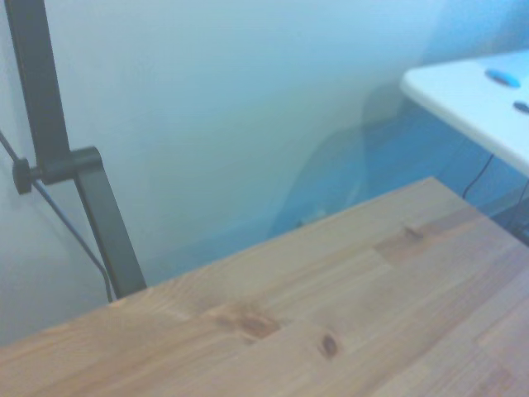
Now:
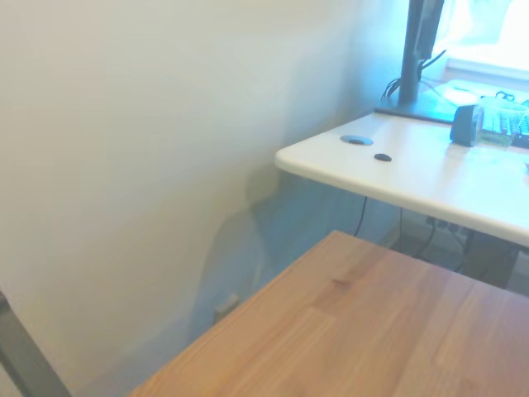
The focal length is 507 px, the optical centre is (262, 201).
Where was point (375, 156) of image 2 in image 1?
[515, 104]
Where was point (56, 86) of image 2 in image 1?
out of view
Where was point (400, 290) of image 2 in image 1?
[474, 259]
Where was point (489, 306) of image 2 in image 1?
out of view
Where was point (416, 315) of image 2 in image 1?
[479, 289]
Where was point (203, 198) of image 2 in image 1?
[314, 106]
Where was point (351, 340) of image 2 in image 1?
[399, 292]
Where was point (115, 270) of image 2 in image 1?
[212, 154]
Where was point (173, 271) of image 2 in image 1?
[267, 169]
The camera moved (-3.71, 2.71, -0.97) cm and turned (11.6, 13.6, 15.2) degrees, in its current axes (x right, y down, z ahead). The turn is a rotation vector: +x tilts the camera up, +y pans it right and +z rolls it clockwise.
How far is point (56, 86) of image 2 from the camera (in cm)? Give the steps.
In image 1: out of view, so can't triangulate
Depth ≈ 55.1 cm
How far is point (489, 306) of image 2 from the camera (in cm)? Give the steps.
In image 1: out of view, so can't triangulate
Depth ≈ 54.9 cm
